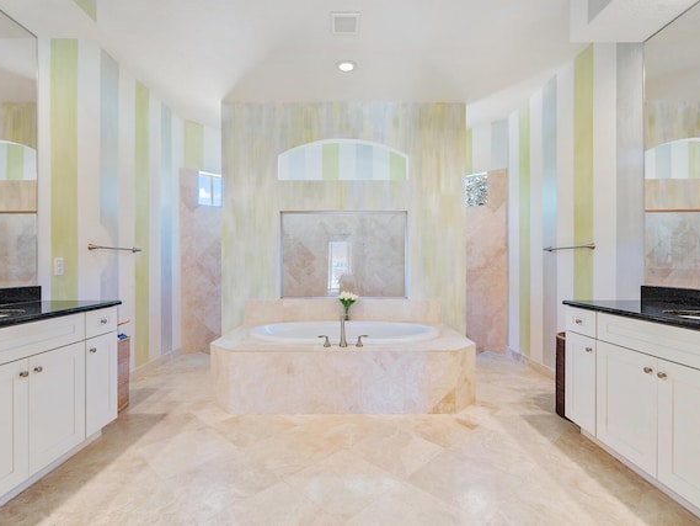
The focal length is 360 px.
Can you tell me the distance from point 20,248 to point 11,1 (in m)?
1.51

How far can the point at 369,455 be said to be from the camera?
78.7 inches

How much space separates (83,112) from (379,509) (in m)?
3.25

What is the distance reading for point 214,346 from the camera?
2.67m

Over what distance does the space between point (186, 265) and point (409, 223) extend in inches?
102

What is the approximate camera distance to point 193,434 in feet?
7.31

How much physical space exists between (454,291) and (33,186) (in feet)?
11.6

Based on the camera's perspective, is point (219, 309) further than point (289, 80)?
Yes

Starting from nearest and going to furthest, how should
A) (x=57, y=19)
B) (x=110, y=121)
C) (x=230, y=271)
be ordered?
1. (x=57, y=19)
2. (x=110, y=121)
3. (x=230, y=271)

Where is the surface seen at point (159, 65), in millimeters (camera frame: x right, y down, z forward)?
(-1615, -1664, 2974)

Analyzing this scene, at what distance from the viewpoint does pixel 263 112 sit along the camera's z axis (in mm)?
3569

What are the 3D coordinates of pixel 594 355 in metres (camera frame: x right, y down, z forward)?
(1.34, 0.51, 1.98)

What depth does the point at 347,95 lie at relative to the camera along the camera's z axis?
3457mm

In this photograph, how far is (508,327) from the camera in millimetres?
4123

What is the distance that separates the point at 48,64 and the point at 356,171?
113 inches

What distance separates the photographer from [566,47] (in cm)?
275

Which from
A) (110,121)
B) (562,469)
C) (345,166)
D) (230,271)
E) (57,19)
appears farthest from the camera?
(345,166)

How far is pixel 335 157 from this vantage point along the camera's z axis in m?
4.29

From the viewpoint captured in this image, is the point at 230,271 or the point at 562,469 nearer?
the point at 562,469

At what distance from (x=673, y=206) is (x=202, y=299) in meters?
4.32

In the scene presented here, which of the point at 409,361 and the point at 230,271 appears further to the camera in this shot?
the point at 230,271

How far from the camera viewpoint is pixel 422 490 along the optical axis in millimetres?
1692

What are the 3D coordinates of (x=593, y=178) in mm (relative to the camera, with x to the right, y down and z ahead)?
(1874, -654, 2778)
